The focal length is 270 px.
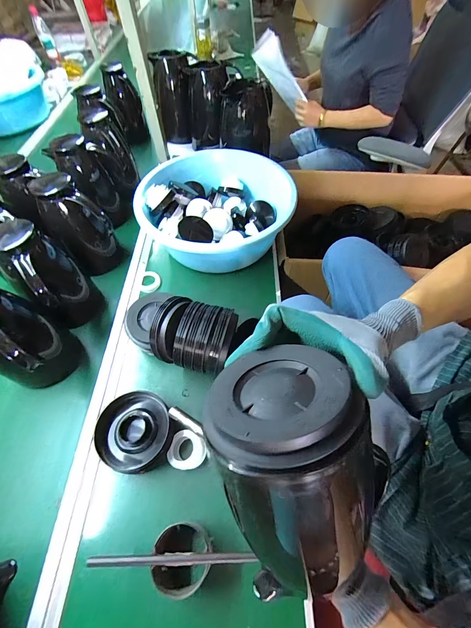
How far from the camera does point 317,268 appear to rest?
0.69m

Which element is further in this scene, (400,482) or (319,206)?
(319,206)

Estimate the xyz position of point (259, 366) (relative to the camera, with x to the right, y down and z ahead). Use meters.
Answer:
(0.022, 0.047, 0.248)

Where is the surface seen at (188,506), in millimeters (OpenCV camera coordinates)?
(-74, 302, 432)

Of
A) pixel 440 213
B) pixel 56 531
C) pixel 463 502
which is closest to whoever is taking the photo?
pixel 463 502

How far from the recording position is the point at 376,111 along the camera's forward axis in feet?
3.57

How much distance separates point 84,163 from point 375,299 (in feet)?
2.44

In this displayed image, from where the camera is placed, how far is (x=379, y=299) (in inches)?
20.82

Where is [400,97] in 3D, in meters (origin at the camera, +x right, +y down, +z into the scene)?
(0.636, -0.832, 1.058)

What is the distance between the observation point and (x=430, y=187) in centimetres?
88.3

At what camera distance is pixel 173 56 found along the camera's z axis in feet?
2.84

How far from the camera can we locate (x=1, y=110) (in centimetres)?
110.1

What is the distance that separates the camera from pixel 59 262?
54.9 cm

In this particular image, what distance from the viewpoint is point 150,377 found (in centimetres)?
54.6

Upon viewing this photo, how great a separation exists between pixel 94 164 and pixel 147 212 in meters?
0.20

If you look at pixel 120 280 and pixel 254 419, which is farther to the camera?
pixel 120 280

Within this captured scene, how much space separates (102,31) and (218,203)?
222.2 cm

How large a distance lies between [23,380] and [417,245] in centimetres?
103.0

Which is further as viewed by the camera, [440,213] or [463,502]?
[440,213]

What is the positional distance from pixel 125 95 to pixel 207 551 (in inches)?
51.76

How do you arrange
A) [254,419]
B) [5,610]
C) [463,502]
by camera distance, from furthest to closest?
[5,610]
[463,502]
[254,419]

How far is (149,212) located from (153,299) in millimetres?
234

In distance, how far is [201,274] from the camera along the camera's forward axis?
0.68 metres
